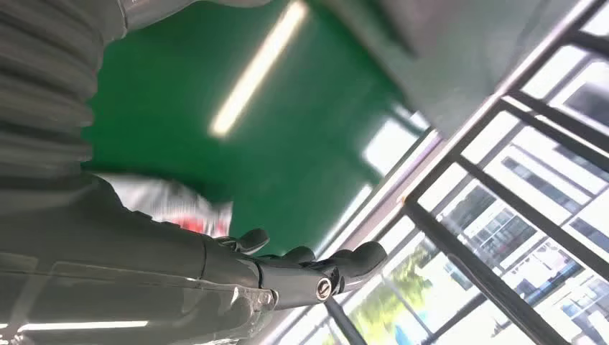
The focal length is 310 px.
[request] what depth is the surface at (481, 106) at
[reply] 378 millimetres.
